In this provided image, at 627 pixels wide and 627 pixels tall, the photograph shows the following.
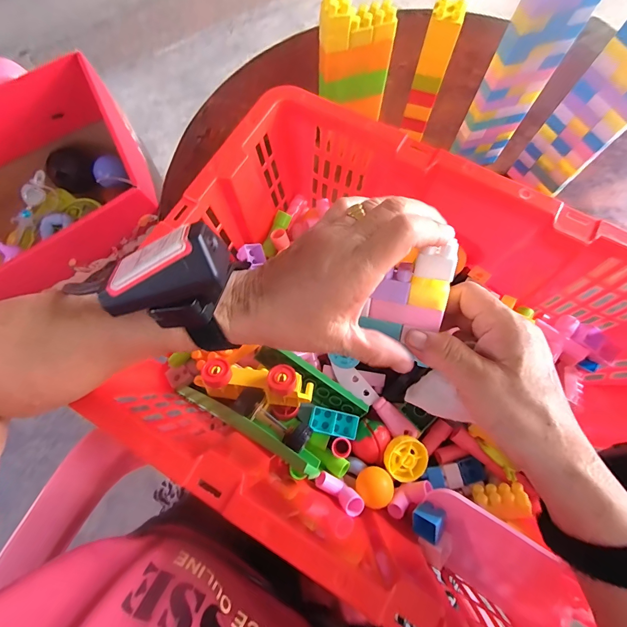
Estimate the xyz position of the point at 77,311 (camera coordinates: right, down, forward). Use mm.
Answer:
(-149, -1, 220)

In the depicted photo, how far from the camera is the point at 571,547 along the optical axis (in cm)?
20.0

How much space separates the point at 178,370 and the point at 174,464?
0.16 metres

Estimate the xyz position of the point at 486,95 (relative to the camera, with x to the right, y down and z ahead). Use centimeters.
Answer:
(19.8, -25.0, 39.9)

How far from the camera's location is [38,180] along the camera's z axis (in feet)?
1.87

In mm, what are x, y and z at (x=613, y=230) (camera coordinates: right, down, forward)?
(259, -71, 302)

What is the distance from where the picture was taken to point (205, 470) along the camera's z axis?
0.815 ft

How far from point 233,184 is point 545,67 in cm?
35.9

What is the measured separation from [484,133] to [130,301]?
0.48m

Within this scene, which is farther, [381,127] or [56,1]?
[56,1]

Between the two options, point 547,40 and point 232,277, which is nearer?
point 232,277

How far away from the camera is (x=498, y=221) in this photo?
34.3 cm

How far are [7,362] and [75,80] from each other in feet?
1.75

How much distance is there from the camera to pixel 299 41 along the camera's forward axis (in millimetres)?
605

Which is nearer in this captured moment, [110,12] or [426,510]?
[426,510]

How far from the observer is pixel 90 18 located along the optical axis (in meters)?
1.30

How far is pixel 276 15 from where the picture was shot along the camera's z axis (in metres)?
1.31

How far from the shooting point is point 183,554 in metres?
0.26

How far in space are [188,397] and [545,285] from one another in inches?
15.43

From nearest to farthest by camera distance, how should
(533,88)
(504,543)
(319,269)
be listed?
1. (319,269)
2. (504,543)
3. (533,88)

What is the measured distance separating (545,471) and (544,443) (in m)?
0.02

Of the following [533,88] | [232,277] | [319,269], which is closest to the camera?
[319,269]

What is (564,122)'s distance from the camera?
1.346 feet
